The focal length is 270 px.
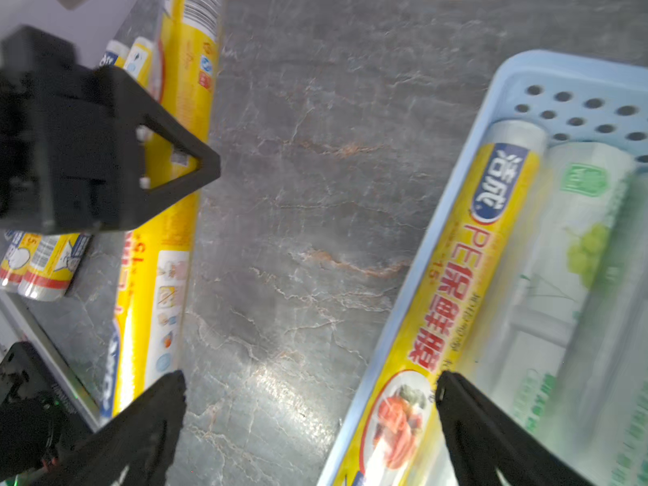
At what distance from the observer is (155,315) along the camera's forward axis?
0.488 ft

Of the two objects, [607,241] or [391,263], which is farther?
[391,263]

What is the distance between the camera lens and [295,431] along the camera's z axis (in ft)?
0.734

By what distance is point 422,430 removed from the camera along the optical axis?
0.173 metres

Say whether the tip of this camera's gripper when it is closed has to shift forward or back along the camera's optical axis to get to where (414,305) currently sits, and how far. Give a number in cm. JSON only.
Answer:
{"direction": "forward", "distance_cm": 8.9}

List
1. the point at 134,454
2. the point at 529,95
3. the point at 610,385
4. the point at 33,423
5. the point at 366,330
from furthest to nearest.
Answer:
the point at 33,423
the point at 366,330
the point at 529,95
the point at 610,385
the point at 134,454

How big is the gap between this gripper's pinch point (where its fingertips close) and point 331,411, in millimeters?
147

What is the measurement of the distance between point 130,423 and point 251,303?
18.4cm

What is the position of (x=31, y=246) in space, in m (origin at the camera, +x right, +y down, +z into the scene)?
(-0.334, 0.004, 0.288)

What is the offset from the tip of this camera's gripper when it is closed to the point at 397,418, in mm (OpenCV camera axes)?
(51, 52, 78)

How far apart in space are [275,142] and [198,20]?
133mm

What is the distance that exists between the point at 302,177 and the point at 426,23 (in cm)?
18.7

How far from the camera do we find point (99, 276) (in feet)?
0.977

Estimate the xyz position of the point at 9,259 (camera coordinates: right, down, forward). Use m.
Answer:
(-0.357, 0.018, 0.285)

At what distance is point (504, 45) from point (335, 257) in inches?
9.11

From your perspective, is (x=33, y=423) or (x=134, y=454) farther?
(x=33, y=423)

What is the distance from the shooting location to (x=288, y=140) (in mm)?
279

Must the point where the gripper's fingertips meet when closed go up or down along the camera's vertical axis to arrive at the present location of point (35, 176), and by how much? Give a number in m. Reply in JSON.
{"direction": "up", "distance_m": 0.069}

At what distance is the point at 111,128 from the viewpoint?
0.098 meters

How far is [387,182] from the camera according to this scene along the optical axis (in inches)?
9.77

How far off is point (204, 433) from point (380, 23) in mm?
408

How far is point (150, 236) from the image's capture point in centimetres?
14.5

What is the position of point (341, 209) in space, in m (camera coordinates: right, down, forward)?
(0.015, -0.029, 0.252)

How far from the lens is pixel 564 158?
0.595 ft

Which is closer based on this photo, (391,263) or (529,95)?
(529,95)

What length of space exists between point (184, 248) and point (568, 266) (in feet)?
0.731

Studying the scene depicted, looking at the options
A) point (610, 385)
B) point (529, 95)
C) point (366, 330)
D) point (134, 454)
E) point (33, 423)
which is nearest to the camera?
point (134, 454)
